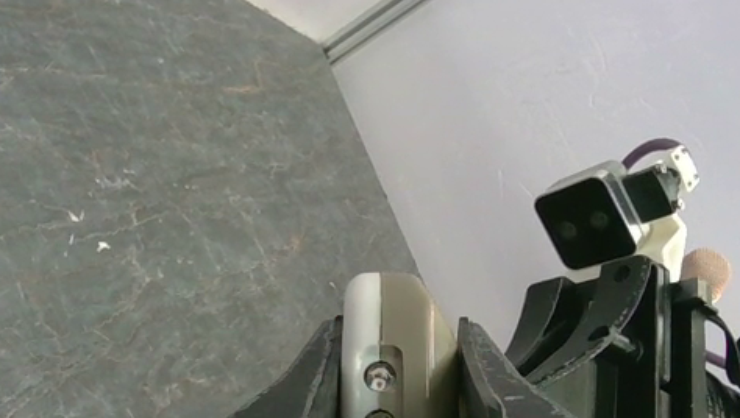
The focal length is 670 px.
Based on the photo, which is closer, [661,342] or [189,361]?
[661,342]

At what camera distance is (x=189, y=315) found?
1.559 feet

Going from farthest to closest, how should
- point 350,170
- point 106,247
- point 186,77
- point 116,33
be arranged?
point 350,170 → point 186,77 → point 116,33 → point 106,247

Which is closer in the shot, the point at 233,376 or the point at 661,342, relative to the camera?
the point at 661,342

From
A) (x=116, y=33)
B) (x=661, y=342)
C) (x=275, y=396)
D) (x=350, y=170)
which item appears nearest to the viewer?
(x=275, y=396)

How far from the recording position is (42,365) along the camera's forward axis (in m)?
0.364

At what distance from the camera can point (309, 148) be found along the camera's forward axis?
0.779m

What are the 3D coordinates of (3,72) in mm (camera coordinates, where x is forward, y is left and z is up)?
(449, 232, 86)

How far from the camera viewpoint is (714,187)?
783 mm

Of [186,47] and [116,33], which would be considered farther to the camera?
[186,47]

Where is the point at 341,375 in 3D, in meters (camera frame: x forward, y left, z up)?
(0.115, 0.005, -0.029)

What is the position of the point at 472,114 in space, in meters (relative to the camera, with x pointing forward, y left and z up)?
(0.939, -0.144, 0.130)

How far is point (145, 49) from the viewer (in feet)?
1.971

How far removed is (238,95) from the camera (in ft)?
2.293

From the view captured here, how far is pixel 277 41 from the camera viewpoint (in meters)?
0.858

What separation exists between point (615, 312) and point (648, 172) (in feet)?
0.270

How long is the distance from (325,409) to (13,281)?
1.091ft

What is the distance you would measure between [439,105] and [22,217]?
0.654 meters

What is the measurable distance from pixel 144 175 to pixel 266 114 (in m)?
0.237

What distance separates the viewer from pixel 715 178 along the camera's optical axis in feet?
2.572

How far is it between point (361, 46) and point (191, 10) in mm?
370

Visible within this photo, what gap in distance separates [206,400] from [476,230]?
54.2 cm

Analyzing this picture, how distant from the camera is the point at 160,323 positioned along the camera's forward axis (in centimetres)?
44.9
